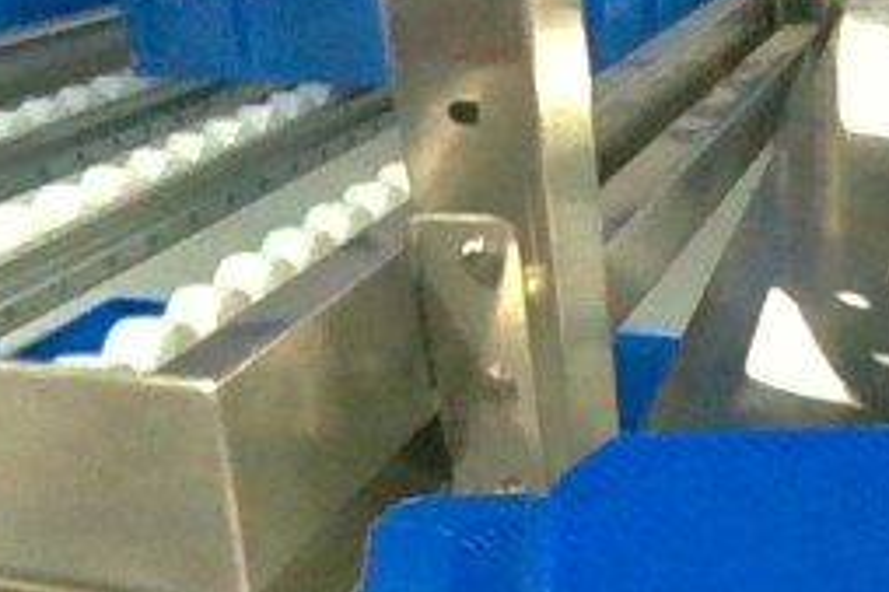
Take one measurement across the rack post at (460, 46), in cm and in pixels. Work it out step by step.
Real size: about 6.3 cm
Edges: (391, 57), (585, 28)
Size in the image = sqrt((585 - 391)^2 + (57 - 28)^2) = 196 px
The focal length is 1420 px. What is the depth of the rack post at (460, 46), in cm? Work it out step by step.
Depth = focal length * real size / size in the image = 1420 * 6.3 / 196 = 45.6 cm
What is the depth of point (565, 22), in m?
0.451
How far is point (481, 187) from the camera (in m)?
0.466
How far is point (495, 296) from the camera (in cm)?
48.3
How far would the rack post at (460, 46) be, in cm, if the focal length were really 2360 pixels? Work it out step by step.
Depth = focal length * real size / size in the image = 2360 * 6.3 / 196 = 75.9 cm
